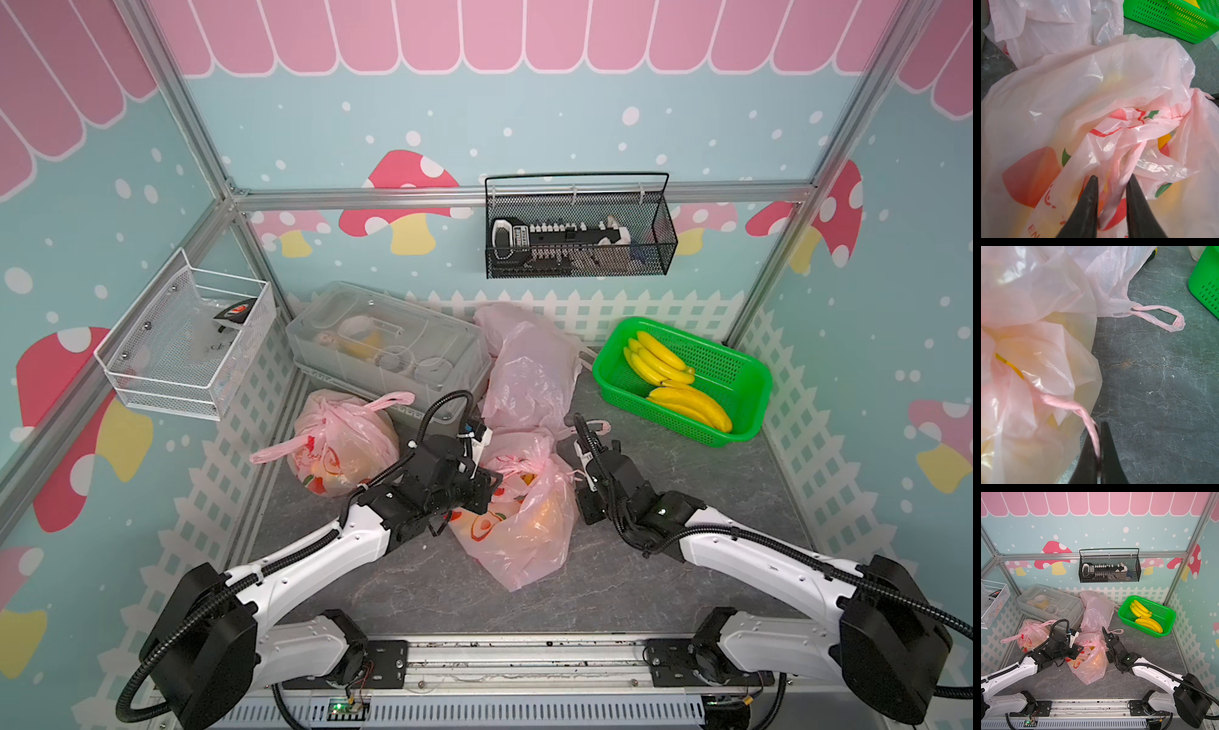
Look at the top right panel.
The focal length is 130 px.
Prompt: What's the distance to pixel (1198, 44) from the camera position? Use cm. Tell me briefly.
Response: 43.2 cm.

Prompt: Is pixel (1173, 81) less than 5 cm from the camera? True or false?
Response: false

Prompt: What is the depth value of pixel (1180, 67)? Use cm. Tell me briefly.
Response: Approximately 11.0 cm.

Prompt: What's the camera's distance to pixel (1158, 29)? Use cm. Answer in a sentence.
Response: It's roughly 38.8 cm from the lens.

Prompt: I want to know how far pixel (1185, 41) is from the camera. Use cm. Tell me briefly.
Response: 41.3 cm from the camera.

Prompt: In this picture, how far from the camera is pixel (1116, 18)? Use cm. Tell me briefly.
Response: 19.7 cm.

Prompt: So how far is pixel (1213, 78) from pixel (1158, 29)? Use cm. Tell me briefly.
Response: roughly 23.3 cm

